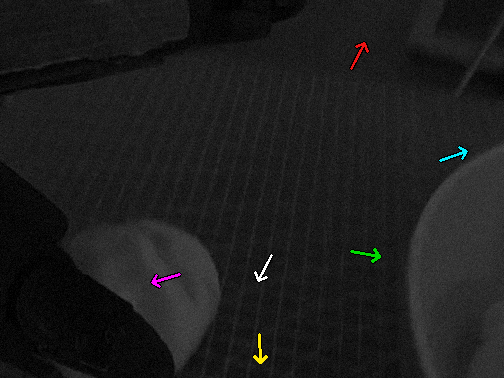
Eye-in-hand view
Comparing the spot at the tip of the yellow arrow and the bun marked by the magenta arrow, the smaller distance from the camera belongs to the bun marked by the magenta arrow.
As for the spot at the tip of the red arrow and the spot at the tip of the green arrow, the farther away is the spot at the tip of the red arrow.
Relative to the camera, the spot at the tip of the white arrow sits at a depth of 28.8 centimeters.
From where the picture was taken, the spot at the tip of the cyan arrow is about 37.1 centimeters away.
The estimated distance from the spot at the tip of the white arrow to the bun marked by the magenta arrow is 7.7 centimeters.
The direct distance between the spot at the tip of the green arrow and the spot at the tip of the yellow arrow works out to 9.1 centimeters.
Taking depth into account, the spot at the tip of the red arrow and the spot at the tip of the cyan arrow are 125.2 centimeters apart.
